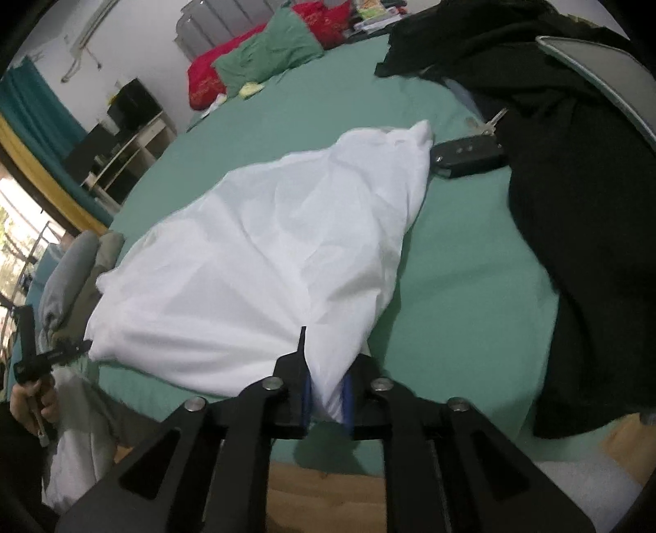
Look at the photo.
Looking through the camera, the shirt at 262,262 is about 15.7 cm away.
Behind the spot at 335,224, at a greater camera distance, sits the spot at 305,74, by 44.9 cm.
The spot at 169,312 is farther from the camera than the spot at 517,160 by 3.5 cm.
Along the camera's viewing axis, the spot at 429,240 is 13.9 cm out.
Weighing the spot at 437,417 against the spot at 236,372 for camera distance, the nearer is the spot at 437,417.
Between the spot at 169,312 and the spot at 517,160, the distance is 27.1 cm.
